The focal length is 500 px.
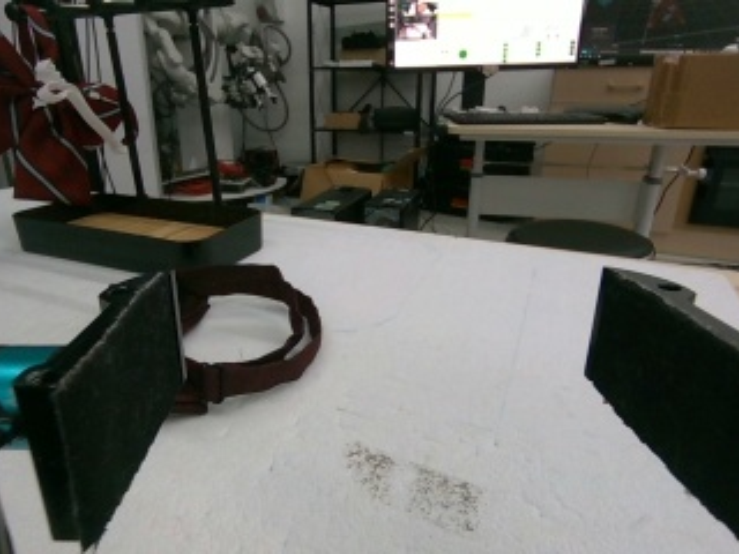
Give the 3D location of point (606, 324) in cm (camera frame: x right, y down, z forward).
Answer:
(4.5, 0.9, 9.9)

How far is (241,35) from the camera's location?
3.028 m

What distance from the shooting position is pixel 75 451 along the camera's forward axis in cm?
5.8

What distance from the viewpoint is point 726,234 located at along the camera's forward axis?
2371 mm

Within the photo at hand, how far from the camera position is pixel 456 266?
1.284 feet

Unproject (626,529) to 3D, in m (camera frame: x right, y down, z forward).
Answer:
(0.085, 0.084, 0.171)

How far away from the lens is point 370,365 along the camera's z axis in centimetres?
25.7

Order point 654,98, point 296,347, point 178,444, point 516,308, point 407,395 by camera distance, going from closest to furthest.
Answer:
1. point 178,444
2. point 407,395
3. point 296,347
4. point 516,308
5. point 654,98

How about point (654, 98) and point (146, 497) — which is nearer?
point (146, 497)

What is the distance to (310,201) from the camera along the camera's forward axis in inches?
70.08

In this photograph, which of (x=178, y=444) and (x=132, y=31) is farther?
(x=132, y=31)

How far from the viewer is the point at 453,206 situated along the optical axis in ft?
9.761

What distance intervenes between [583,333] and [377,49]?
3024 mm

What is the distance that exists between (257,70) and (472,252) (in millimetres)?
3072

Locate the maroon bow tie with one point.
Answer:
[241, 331]

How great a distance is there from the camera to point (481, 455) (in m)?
0.201

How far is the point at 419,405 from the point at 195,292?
0.159 meters

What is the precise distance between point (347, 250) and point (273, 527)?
279 millimetres
